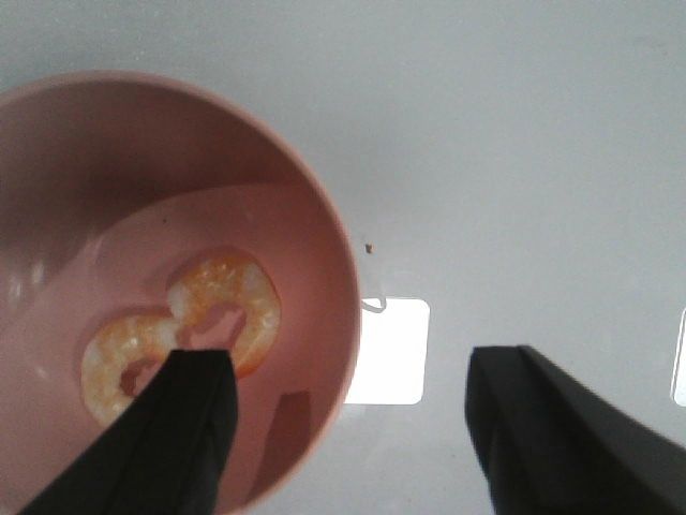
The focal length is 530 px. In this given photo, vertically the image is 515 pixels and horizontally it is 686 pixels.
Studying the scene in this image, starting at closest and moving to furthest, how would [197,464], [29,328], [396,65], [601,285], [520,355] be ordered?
[197,464], [520,355], [29,328], [396,65], [601,285]

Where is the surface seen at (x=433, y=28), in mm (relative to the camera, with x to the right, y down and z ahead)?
(37, -85, 209)

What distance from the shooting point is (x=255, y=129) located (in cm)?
15.2

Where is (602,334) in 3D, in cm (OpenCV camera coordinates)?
(11.5, 3.9, 23.2)

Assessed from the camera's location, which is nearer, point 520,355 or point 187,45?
point 520,355

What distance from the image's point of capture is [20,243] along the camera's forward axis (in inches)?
6.97

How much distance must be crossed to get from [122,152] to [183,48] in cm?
5.1

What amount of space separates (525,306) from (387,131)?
0.095 meters

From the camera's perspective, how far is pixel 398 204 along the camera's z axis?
0.215 meters

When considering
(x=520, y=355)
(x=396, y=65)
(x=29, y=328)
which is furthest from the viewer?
(x=396, y=65)

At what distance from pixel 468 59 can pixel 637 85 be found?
7.3 cm

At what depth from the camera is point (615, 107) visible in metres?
0.221

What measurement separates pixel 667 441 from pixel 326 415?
0.100 metres

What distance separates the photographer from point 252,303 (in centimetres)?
19.8

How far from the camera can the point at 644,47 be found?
0.220m

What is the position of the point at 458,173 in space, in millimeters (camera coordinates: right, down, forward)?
(49, -29, 217)

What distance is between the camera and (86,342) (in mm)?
195

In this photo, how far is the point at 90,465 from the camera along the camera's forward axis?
7.8 centimetres

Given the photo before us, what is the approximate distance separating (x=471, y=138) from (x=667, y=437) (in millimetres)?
163

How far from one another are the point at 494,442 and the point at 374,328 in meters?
0.125

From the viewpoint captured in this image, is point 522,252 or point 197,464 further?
point 522,252

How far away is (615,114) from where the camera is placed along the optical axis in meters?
0.221
